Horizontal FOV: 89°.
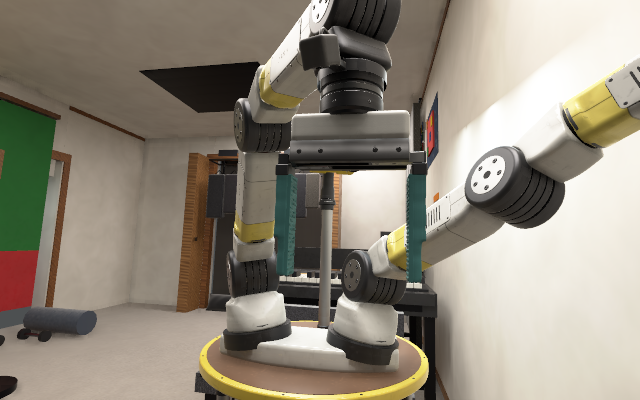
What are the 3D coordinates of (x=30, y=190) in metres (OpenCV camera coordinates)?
(-3.658, -0.120, 4.161)

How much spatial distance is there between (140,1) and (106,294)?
15.289 ft

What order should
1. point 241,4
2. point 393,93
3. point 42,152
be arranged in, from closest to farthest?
point 241,4
point 393,93
point 42,152

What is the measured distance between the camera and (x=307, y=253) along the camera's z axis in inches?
155.04

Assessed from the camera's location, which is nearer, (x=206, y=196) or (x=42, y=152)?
(x=42, y=152)

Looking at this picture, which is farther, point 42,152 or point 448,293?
point 42,152

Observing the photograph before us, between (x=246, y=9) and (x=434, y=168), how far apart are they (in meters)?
2.123

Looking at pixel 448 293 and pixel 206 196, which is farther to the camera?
pixel 206 196

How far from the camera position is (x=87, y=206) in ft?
16.472

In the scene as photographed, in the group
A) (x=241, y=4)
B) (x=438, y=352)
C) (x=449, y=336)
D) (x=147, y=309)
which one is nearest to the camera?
(x=449, y=336)

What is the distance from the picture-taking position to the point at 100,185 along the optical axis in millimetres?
5249

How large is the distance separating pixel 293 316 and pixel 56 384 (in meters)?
2.129

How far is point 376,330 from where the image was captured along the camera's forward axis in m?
0.727

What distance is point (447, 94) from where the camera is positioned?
8.166 ft

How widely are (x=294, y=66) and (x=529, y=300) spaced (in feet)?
3.583

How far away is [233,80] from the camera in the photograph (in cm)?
380.6

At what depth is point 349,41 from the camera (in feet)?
1.004

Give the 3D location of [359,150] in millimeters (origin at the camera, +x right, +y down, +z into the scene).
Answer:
(36, -45, 301)

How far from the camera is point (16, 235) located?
13.142 feet

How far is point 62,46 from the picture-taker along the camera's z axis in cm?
323.7

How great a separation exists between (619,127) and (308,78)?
0.380 meters

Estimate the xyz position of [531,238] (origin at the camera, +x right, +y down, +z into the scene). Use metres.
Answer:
(0.682, 0.124, 1.063)

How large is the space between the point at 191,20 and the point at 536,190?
3.107 meters
